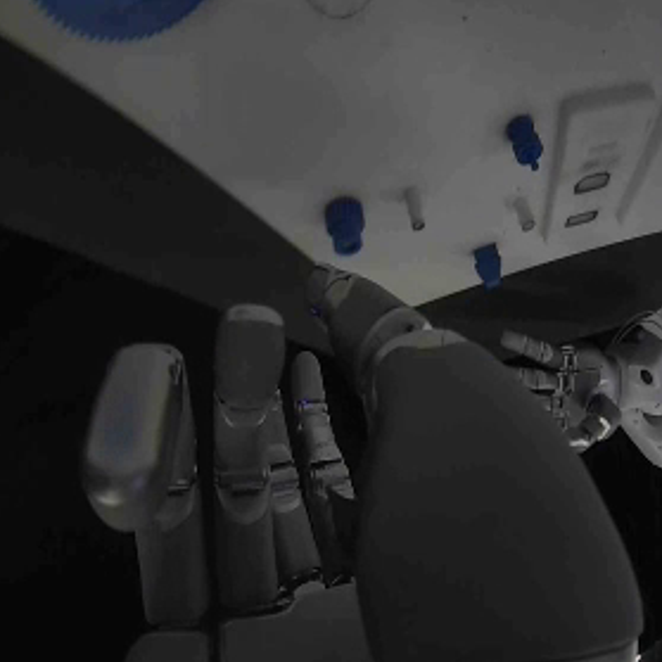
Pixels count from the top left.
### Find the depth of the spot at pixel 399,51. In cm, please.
10 centimeters

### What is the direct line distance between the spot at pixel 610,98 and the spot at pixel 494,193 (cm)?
8 centimeters

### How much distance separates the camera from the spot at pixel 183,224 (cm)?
17 centimeters

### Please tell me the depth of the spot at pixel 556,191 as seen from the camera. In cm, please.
16 centimeters

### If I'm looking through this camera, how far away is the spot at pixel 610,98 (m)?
0.10 meters

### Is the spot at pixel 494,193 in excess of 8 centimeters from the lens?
yes

